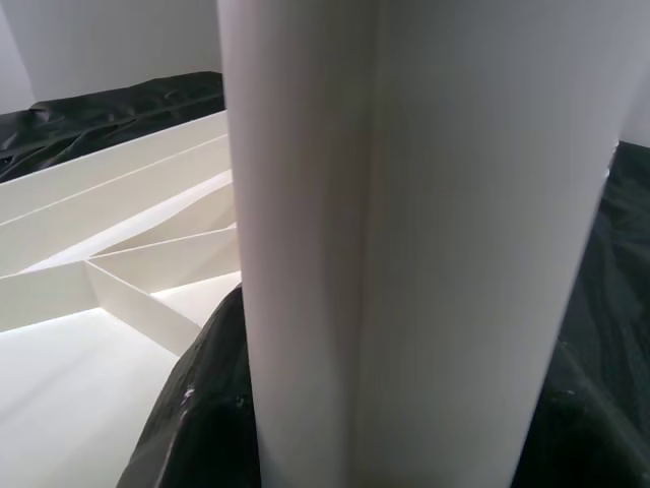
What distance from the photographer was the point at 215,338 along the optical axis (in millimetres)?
66

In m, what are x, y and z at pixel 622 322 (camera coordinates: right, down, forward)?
(0.160, 0.046, 0.221)

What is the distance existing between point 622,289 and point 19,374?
1.022ft

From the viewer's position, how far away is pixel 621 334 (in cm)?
21.4

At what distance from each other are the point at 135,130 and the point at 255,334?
1.428ft

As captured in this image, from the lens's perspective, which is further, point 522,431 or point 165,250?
point 165,250

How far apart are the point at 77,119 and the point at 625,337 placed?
0.524 m

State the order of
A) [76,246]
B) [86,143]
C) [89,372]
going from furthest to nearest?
1. [86,143]
2. [76,246]
3. [89,372]

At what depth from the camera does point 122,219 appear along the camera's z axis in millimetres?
277

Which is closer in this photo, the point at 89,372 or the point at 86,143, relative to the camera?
the point at 89,372

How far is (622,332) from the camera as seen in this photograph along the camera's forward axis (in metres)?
0.215

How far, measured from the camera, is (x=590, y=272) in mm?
255

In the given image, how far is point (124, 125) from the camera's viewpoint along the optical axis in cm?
44.1

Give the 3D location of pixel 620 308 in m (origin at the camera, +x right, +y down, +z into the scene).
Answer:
(0.166, 0.040, 0.230)

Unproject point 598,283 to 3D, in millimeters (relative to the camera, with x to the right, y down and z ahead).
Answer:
(166, 28, 247)

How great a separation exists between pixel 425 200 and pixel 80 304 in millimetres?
205

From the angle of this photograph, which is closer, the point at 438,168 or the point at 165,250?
the point at 438,168

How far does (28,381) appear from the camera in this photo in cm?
16.4

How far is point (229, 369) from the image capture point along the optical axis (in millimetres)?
61

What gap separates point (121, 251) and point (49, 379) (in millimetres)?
67

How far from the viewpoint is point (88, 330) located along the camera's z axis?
0.625ft

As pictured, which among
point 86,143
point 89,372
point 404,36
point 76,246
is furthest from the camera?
point 86,143
